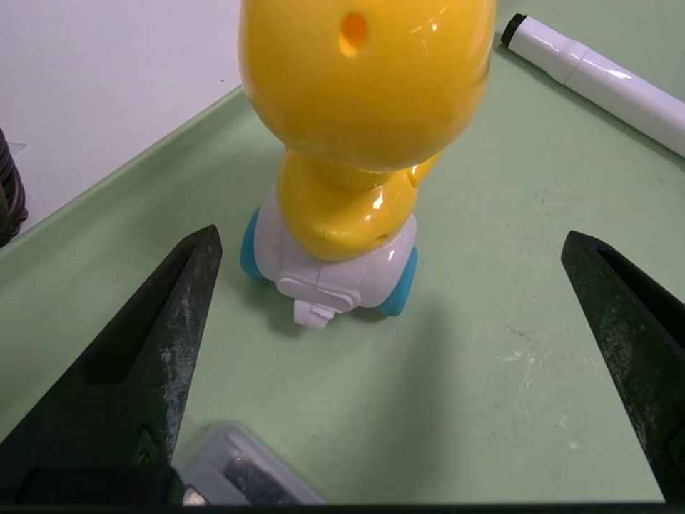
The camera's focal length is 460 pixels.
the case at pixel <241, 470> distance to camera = 132 mm.
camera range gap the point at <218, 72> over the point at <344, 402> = 52 mm.
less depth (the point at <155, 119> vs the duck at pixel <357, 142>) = The duck at pixel <357, 142>.
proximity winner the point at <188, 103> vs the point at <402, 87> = The point at <402, 87>.
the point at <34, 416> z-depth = 68 mm.
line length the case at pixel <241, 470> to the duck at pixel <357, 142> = 101 mm.
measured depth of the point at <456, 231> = 179 mm.
